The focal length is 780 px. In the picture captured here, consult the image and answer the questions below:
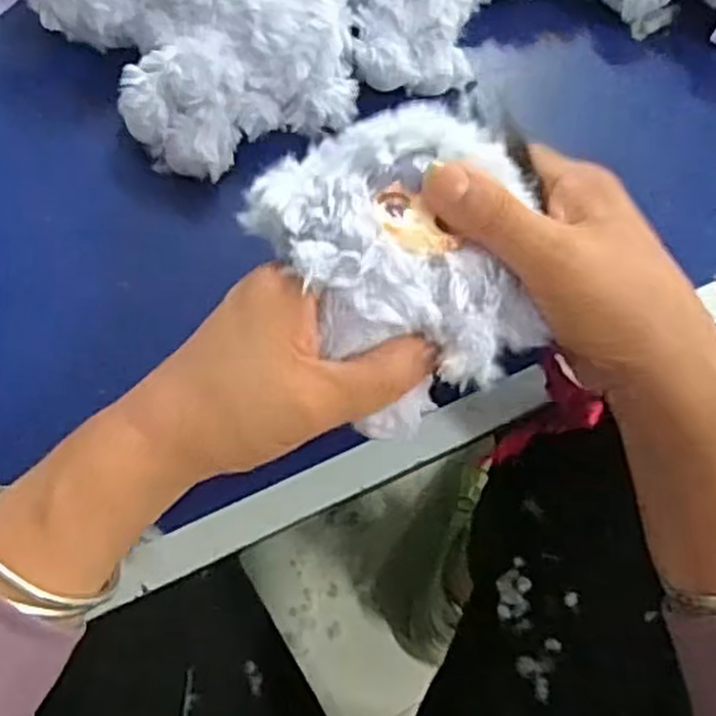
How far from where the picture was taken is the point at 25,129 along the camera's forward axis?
40.0 centimetres

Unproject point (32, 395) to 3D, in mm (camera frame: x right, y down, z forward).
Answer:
(-154, 18, 353)

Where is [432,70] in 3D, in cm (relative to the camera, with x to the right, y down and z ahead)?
(3.8, -15.2, 40.9)

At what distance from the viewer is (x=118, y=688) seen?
41.7 centimetres

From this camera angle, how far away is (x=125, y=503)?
29.7 cm

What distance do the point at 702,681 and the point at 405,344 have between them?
0.595 ft

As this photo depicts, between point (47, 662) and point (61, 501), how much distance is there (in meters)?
0.071

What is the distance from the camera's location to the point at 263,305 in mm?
298

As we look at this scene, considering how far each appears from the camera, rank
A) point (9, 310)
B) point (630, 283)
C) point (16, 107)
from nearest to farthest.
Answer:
point (630, 283) → point (9, 310) → point (16, 107)

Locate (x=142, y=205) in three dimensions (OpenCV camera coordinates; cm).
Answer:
(-11.3, -8.0, 39.2)

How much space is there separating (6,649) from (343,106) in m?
0.295

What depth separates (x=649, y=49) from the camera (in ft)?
1.503

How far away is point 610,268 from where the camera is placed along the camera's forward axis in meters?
0.292

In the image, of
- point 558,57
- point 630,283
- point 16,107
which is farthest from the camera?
point 558,57

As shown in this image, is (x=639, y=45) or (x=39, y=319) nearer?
(x=39, y=319)

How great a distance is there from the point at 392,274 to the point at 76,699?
297 millimetres

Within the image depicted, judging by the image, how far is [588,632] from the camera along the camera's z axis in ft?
1.506

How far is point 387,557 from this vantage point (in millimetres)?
878

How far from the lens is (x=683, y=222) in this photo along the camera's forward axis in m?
0.428

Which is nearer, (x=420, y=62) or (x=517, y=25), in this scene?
(x=420, y=62)

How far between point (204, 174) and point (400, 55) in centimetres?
11.9

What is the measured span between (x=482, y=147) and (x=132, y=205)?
7.25 inches

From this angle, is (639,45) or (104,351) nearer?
(104,351)
